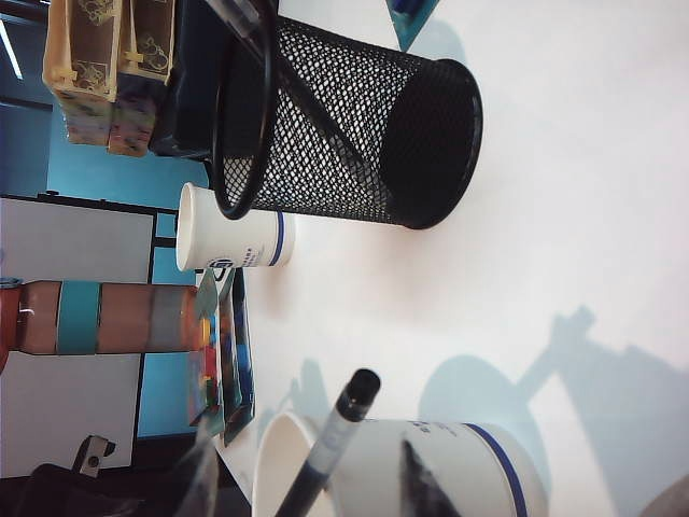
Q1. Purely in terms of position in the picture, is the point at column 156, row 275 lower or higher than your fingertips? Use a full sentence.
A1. In the picture, the point at column 156, row 275 appears higher than the fingertips.

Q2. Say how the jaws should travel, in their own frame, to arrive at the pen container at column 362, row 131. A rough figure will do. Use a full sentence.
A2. The displacement from the fingertips to the pen container at column 362, row 131 in the end-effector frame is 0in to the right, 1in up and 5in forward.

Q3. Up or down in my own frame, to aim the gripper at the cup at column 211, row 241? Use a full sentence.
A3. To aim directly at the cup at column 211, row 241, the end effector must shift, in its own frame, down.

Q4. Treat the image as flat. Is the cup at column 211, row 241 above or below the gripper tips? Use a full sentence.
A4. In the image, the cup at column 211, row 241 is above the gripper tips.

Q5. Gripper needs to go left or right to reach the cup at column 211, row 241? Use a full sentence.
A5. In this image, the cup at column 211, row 241 sits on the gripper's left.

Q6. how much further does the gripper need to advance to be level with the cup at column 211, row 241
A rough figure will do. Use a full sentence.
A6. Along where the gripper points, the separation between its tips and the cup at column 211, row 241 is 10in.

